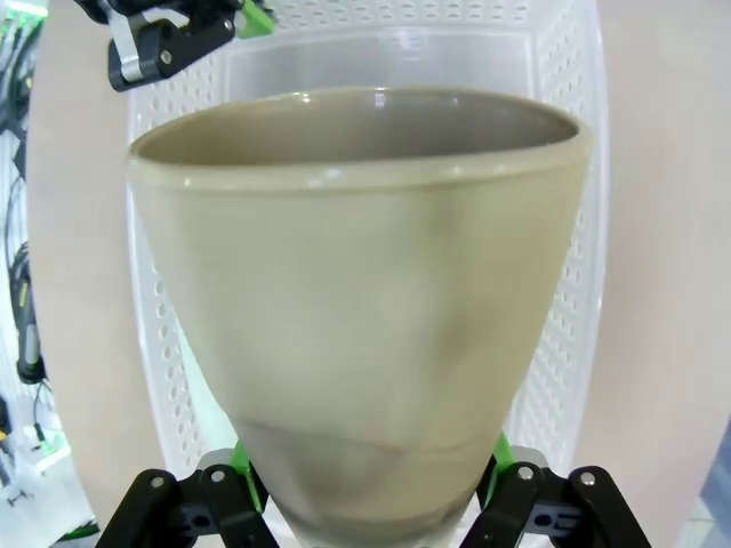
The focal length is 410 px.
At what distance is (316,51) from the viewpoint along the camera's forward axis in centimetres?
21.7

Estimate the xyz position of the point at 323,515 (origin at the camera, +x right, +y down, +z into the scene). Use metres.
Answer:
(-0.011, 0.057, 0.093)

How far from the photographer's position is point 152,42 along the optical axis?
0.112 m

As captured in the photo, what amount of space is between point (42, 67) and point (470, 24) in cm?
36.6

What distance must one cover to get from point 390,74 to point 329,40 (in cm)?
4.4

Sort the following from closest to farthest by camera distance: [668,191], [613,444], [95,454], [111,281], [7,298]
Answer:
[668,191], [613,444], [111,281], [95,454], [7,298]

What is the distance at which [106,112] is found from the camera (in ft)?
0.824

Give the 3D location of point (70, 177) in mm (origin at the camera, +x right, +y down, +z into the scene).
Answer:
(-242, -91, 269)

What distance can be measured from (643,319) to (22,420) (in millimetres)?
912

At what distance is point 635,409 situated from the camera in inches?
8.73

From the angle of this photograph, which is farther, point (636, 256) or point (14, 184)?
point (14, 184)

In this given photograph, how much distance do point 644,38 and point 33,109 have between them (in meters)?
0.482

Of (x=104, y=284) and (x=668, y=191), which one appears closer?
(x=668, y=191)

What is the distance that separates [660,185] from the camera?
193 millimetres

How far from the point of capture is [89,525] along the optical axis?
513mm

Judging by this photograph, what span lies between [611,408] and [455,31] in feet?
0.809

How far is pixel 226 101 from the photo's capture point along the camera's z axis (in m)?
0.233

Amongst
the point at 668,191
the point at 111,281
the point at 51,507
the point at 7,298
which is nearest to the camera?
the point at 668,191

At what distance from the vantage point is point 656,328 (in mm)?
210

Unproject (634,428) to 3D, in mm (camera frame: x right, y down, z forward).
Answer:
(177, 92, 224)

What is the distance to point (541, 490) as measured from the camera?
0.087 metres

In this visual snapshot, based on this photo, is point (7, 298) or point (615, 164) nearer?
point (615, 164)

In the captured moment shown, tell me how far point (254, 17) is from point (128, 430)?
1.085ft
